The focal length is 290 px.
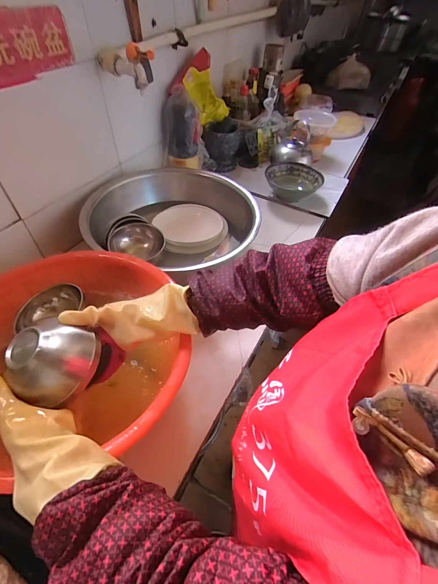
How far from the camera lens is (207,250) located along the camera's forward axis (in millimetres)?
793

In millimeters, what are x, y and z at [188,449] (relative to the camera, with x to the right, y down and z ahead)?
(-54, 280, 509)

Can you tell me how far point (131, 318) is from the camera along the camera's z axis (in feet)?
1.503

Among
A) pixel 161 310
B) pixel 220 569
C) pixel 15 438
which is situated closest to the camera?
pixel 220 569

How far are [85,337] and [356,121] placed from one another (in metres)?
1.478

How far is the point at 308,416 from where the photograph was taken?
0.773 ft

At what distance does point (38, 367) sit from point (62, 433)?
0.311ft

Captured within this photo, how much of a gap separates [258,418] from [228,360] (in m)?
0.320

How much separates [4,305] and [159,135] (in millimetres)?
658

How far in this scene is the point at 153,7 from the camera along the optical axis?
794 mm

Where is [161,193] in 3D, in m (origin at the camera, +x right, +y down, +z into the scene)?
(-0.176, -0.299, 0.874)

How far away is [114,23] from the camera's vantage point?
65.5 centimetres

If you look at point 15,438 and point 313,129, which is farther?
point 313,129

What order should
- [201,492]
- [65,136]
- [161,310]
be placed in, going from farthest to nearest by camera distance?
[201,492] > [65,136] > [161,310]

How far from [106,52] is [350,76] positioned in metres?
1.192

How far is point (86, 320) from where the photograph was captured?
16.67 inches

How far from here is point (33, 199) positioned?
0.658 m

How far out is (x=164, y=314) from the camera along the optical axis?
44.3 cm

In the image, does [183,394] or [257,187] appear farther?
[257,187]

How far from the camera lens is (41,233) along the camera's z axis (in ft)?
2.334

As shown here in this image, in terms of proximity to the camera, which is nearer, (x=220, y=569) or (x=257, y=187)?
(x=220, y=569)

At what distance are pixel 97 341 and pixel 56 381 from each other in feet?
0.249

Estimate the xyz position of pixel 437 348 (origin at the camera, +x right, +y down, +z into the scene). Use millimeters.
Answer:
(142, 37, 187)
